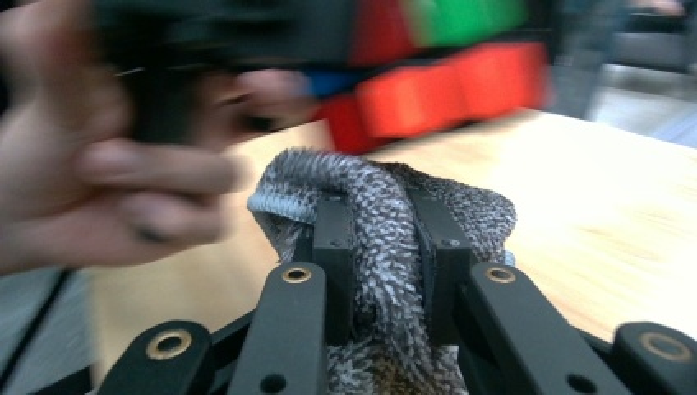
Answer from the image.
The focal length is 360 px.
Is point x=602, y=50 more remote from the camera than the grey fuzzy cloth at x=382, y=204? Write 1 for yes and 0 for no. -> 1
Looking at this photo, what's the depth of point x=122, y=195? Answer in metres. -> Approx. 0.156 metres.
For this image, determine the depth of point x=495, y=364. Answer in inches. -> Approx. 2.4 inches.
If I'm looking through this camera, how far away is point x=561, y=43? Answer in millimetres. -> Approx. 1312 millimetres.
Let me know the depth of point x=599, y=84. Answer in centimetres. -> Approx. 162.9 centimetres.
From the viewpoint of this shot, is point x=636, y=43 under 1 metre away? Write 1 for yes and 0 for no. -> 0
